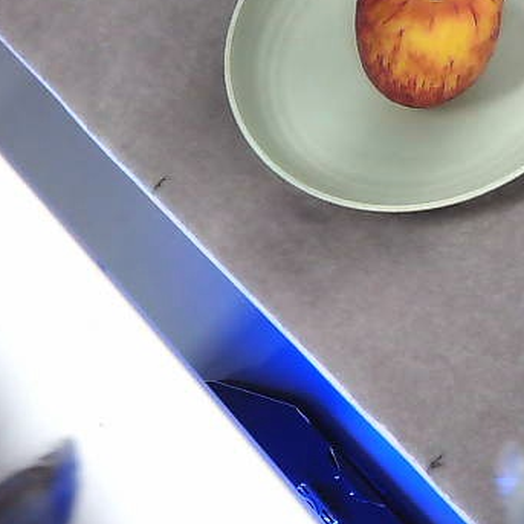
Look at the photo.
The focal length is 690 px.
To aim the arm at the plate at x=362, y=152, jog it thirty-seven millimetres right and twenty-seven millimetres up.
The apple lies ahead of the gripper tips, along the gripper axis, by two hundred eighteen millimetres.
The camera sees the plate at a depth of three hundred seventy millimetres.
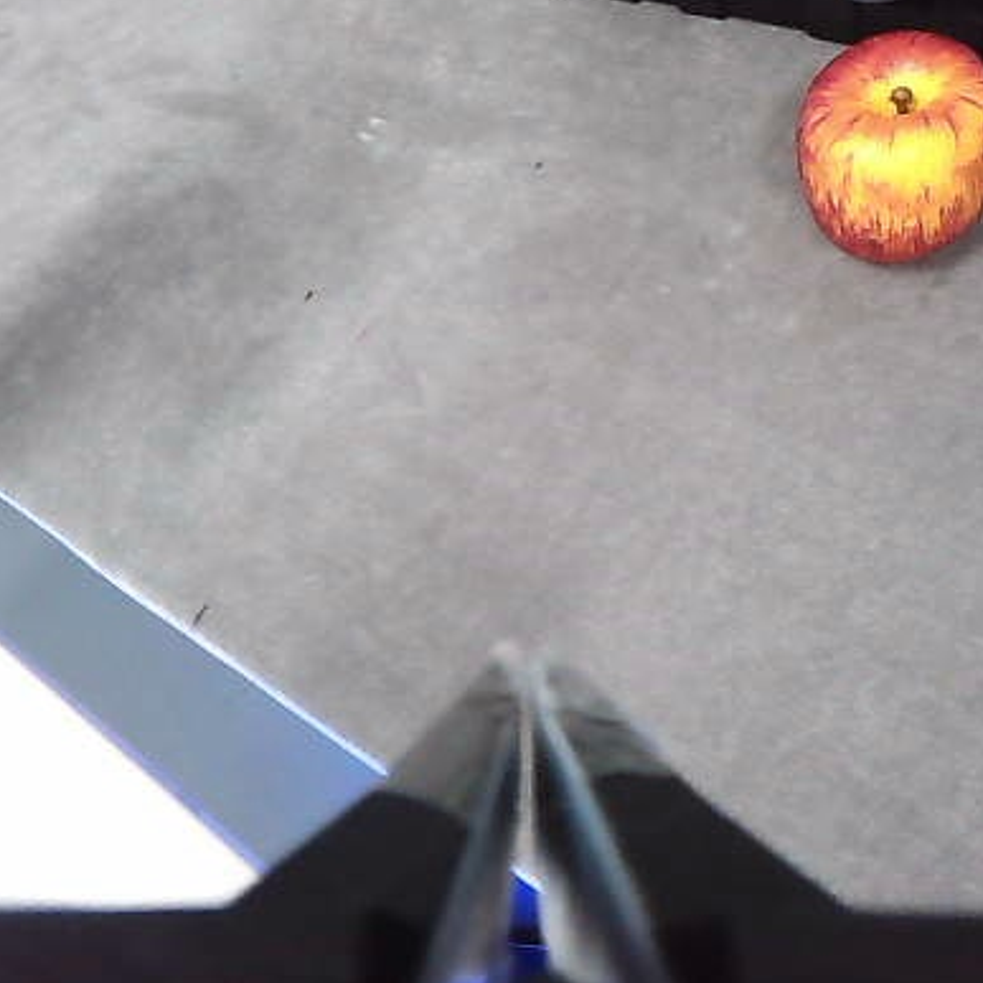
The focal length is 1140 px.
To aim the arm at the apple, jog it one hundred twenty-three millimetres right and thirty-six millimetres up.
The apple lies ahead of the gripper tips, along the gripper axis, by two hundred seventy-four millimetres.
